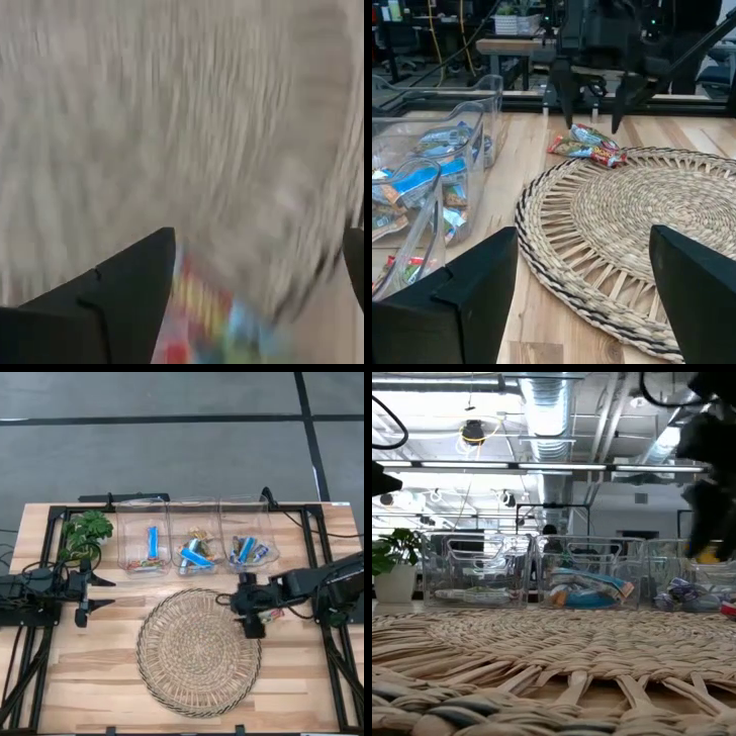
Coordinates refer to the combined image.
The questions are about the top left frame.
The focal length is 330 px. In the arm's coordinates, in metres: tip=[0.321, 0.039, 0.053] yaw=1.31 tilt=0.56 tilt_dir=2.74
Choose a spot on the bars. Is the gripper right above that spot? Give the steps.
Bars: pixel (208, 324)
Spot straight below the gripper: (237, 242)
Offset right in the image ≈ -0.016 m
Offset up in the image ≈ -0.038 m
Image right, in the arm's axes = (cos(yaw), sin(yaw)) = (cos(1.31), sin(1.31)) = (0.258, 0.966)
Image up, in the arm's axes = (-sin(yaw), cos(yaw)) = (-0.966, 0.258)
Move = offset right * image right + offset up * image up = -0.016 * (0.258, 0.966) + (-0.038) * (-0.966, 0.258) = (0.033, -0.025) m
Target = tip + move = (0.321, 0.039) + (0.033, -0.025) = (0.354, 0.014) m
Length of the move = sqrt(0.033^2 + (-0.025)^2) = 0.041 m
Lined up (within 0.02 m)? 0.041 >= 0.02, so no
